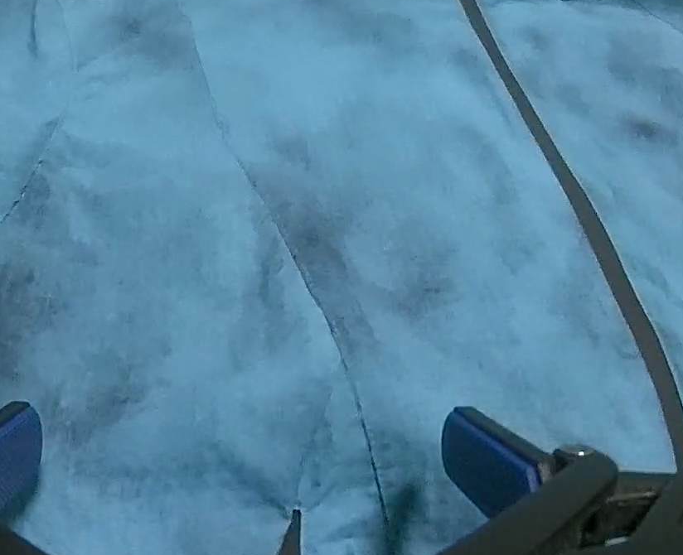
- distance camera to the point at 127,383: 7.9 in.
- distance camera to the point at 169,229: 9.8 in.
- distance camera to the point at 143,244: 9.4 in.
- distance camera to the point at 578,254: 11.5 in.
